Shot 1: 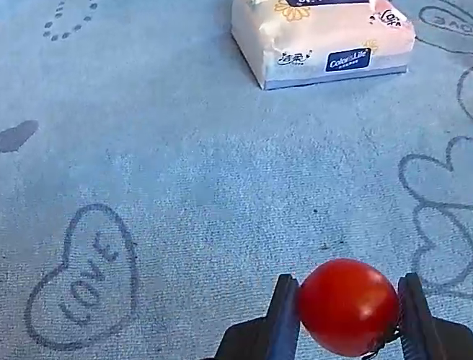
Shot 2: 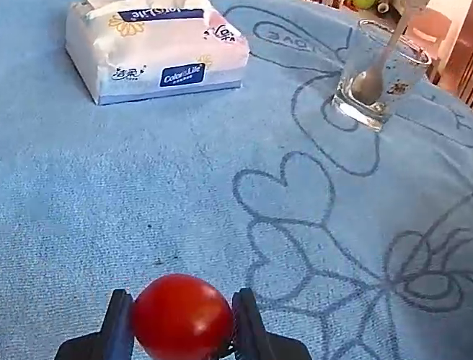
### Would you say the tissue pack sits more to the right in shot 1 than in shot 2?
yes

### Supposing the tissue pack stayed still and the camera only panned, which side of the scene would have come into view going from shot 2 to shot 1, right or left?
left

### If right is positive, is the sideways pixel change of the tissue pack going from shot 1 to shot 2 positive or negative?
negative

